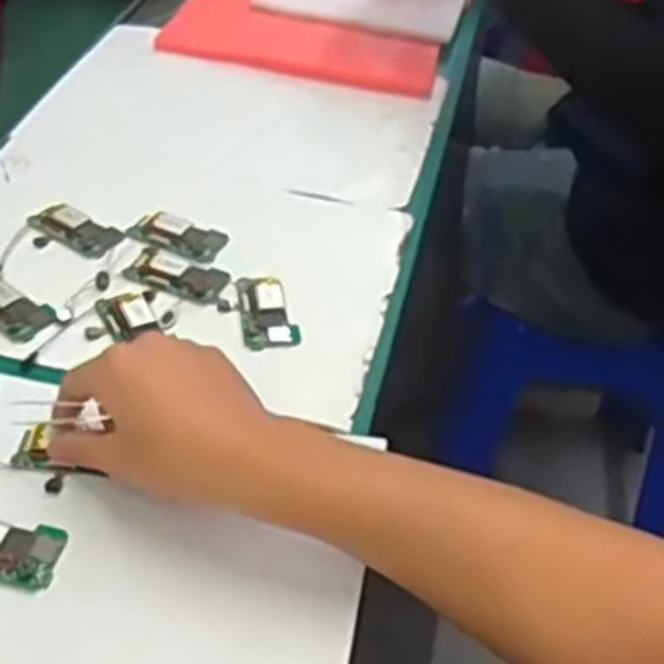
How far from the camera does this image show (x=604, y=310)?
3.471ft

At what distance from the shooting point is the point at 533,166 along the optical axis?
105.2cm

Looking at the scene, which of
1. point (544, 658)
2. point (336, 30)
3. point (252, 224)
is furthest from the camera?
point (336, 30)

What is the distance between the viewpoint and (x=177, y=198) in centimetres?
74.7

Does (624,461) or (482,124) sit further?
(624,461)

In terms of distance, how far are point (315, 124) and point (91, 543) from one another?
48.4cm

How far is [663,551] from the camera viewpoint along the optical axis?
437mm

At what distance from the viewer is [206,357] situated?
528mm

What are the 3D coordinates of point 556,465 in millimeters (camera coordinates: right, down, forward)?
(356, 212, 1545)

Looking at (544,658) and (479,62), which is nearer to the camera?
(544,658)

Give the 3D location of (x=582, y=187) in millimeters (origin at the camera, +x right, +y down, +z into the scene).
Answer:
(267, -155, 1033)

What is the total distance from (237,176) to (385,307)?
196mm

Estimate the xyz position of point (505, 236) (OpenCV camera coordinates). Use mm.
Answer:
(187, -104, 1036)

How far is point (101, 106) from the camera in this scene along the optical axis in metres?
0.844

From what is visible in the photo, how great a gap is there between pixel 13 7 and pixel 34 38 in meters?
0.049

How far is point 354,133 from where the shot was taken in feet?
2.803

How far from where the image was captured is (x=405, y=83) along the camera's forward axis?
3.060 ft

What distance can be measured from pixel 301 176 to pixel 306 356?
8.73 inches

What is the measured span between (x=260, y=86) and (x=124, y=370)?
18.83 inches

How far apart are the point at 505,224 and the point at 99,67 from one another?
0.454m

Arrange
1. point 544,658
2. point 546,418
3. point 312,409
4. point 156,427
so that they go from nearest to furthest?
point 544,658
point 156,427
point 312,409
point 546,418

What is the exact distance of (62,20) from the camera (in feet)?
3.314

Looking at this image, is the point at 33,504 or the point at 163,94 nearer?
the point at 33,504
